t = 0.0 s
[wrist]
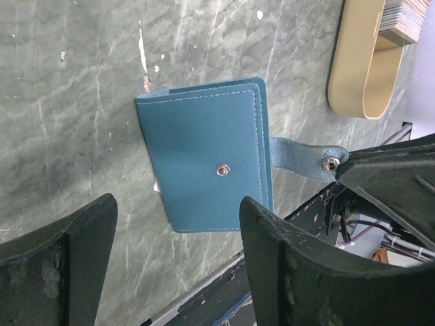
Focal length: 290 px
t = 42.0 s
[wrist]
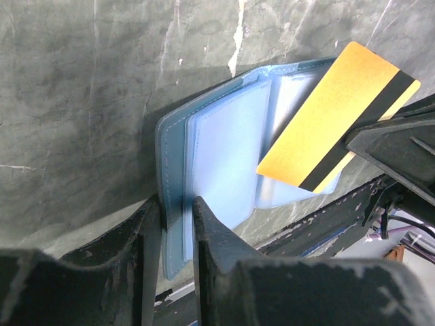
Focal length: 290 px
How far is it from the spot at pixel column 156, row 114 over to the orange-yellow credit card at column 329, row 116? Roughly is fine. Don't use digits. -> ninety-eight millimetres
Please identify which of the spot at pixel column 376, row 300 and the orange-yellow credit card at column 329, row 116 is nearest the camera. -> the spot at pixel column 376, row 300
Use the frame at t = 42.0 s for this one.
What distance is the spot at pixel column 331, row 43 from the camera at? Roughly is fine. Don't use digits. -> one hundred eighty-eight millimetres
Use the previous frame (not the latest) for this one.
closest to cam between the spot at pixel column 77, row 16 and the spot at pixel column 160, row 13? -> the spot at pixel column 77, row 16
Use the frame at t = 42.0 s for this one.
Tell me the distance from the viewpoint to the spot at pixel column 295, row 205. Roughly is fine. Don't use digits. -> two hundred seventy-three millimetres
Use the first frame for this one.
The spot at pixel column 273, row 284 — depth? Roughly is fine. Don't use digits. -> ninety-one millimetres
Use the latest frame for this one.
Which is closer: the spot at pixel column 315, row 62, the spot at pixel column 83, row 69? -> the spot at pixel column 83, row 69
